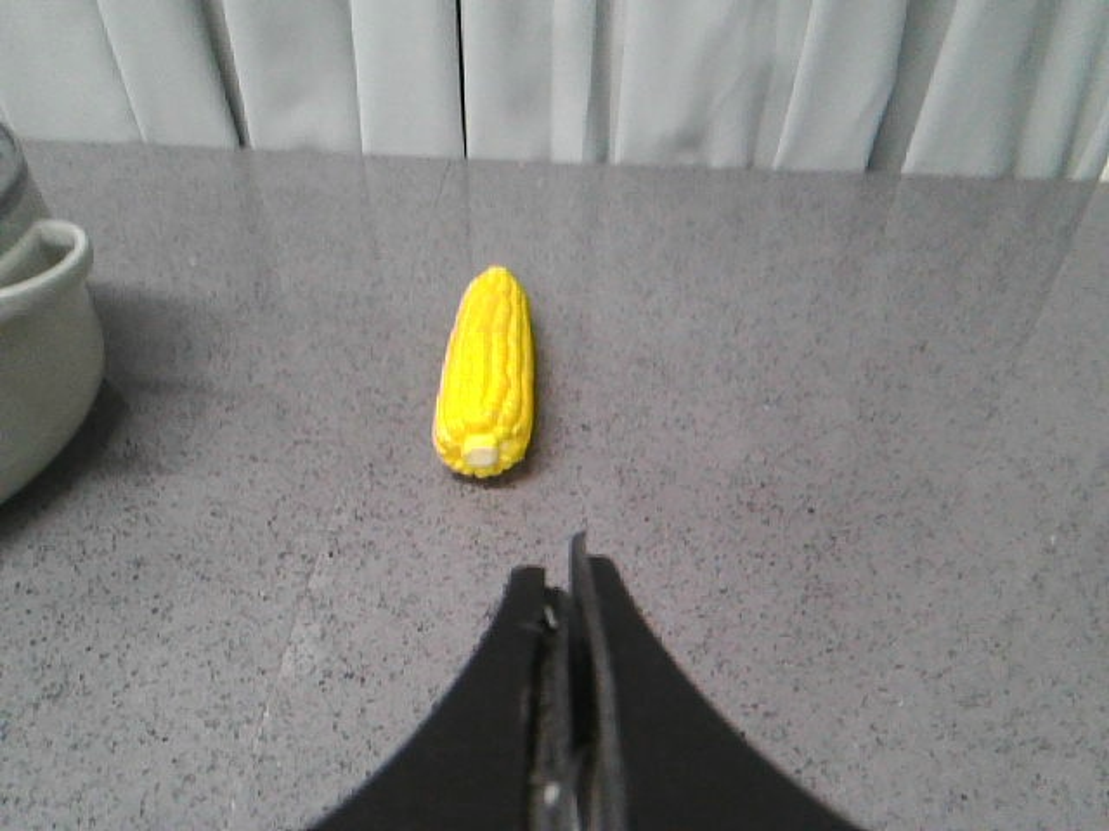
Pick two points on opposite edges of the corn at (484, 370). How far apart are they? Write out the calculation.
Actual span: about 4.8 cm
Edge pixels: (444, 364), (533, 379)
Apparent span = sqrt((533 - 444)^2 + (379 - 364)^2) = 90 px
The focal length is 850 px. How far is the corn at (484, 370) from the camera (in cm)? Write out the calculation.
Depth = focal length * actual span / apparent span = 850 * 4.8 / 90 = 45.3 cm
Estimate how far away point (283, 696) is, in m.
0.34
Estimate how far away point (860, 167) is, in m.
0.74
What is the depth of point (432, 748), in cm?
7.2
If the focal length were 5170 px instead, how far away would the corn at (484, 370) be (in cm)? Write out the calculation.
Depth = focal length * actual span / apparent span = 5170 * 4.8 / 90 = 275.7 cm
